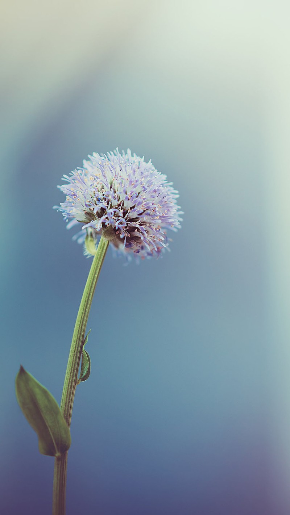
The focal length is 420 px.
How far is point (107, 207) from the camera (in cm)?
6.4
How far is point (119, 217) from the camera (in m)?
0.063
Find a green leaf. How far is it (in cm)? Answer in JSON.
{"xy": [42, 414], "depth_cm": 6.1}
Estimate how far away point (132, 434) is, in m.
0.091
